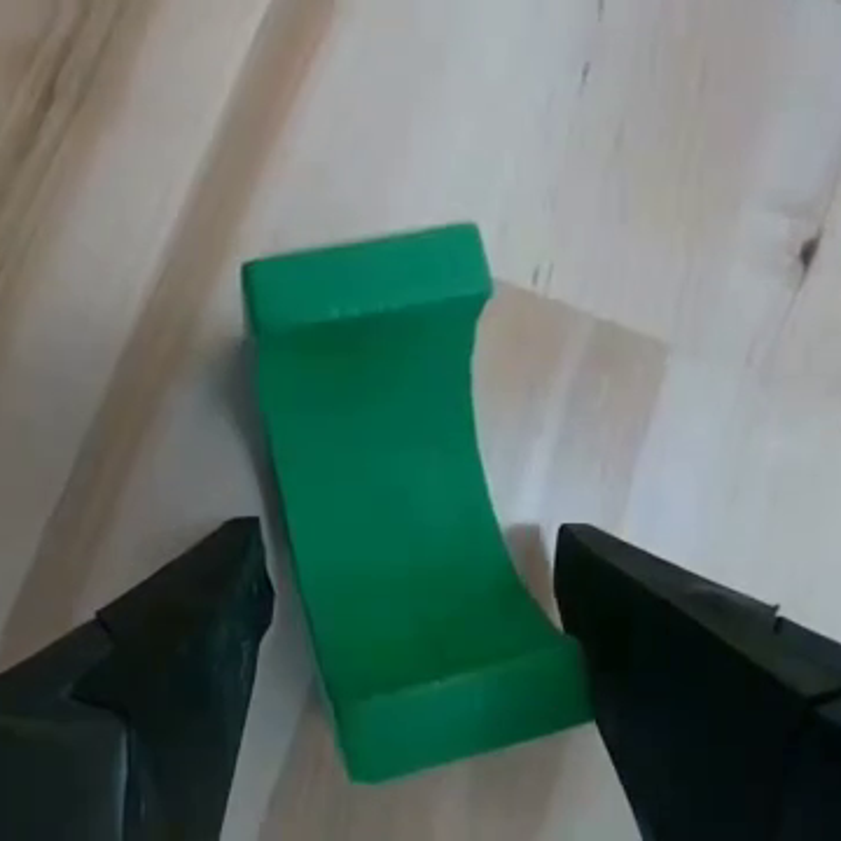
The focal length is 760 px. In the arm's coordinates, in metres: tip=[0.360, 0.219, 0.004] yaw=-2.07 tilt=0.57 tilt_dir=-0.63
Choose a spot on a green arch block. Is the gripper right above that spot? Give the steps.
Green arch block: at (452, 666)
Spot straight below the gripper: (422, 550)
Gap right in the picture ~ 0.001 m
Gap up in the picture ~ -0.014 m
Picture right, in the arm's axes = (cos(yaw), sin(yaw)) = (cos(-2.07), sin(-2.07)) = (-0.479, -0.878)
Picture up, in the arm's axes = (-sin(yaw), cos(yaw)) = (0.878, -0.479)
Move = gap right * picture right + gap up * picture up = 0.001 * (-0.479, -0.878) + (-0.014) * (0.878, -0.479) = (-0.013, 0.006) m
Target = tip + move = (0.360, 0.219) + (-0.013, 0.006) = (0.347, 0.225) m
Distance to move = sqrt((-0.013)**2 + 0.006**2) = 0.014 m
Lined up (within 0.02 m)? 0.014 < 0.02, so yes
